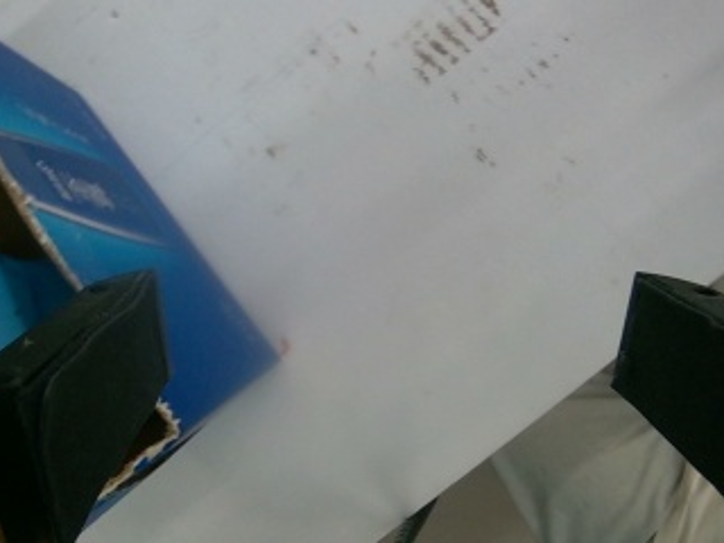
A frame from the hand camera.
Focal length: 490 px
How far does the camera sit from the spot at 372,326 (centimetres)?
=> Approximately 33.9 centimetres.
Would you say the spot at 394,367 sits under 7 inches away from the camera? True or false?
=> false
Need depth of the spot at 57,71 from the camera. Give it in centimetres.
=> Somewhere near 34.9 centimetres.
